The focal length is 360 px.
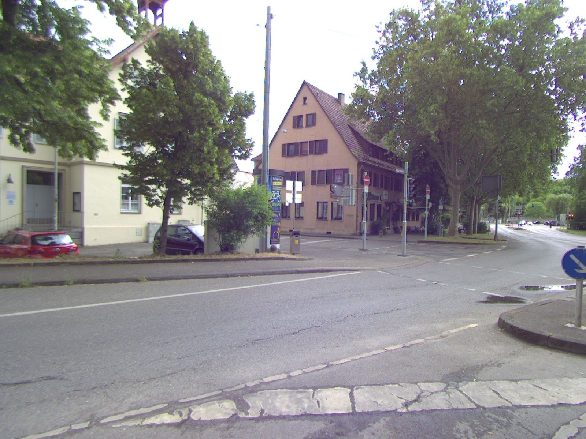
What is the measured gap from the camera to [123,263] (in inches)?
383

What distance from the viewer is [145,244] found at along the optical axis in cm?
2132

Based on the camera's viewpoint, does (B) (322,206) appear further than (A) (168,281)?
Yes

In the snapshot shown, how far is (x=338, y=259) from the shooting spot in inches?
502

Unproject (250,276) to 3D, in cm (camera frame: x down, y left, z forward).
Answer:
(136, 105, 911)

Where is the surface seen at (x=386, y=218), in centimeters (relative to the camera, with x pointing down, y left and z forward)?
(-5, -1014, 3853)

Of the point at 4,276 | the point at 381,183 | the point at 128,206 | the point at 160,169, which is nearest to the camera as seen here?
the point at 4,276

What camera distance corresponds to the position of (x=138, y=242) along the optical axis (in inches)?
873

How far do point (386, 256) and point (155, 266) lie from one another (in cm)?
888

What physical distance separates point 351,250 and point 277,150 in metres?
22.0

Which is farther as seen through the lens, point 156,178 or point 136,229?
point 136,229

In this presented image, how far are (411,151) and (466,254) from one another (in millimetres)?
20823

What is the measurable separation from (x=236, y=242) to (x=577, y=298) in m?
10.9

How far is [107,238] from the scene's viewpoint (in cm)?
2207

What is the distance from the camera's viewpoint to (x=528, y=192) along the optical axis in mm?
51326

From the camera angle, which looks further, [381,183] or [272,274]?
[381,183]

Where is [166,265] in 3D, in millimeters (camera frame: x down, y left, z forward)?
(1140, 3214, 9474)

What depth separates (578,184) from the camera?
230ft

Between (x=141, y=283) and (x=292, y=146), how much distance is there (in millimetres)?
29649

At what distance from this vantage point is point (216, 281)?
828cm

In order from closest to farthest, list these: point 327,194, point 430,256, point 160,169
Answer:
point 160,169 → point 430,256 → point 327,194

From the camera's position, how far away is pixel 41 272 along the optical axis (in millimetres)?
8173

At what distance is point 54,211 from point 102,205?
240 centimetres
